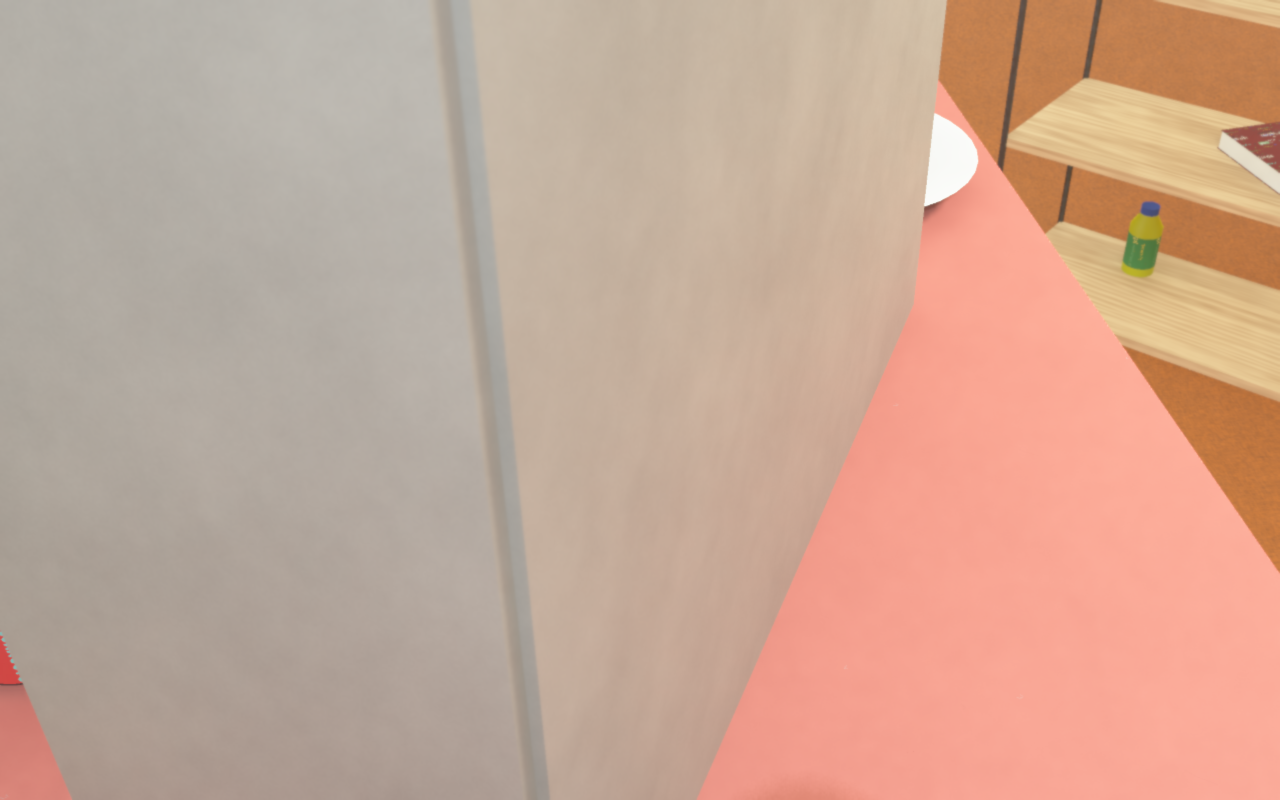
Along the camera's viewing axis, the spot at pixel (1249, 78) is three hundred four centimetres out.
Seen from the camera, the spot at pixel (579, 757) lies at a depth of thirty-five centimetres.
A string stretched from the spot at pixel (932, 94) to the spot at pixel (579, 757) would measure forty-two centimetres.
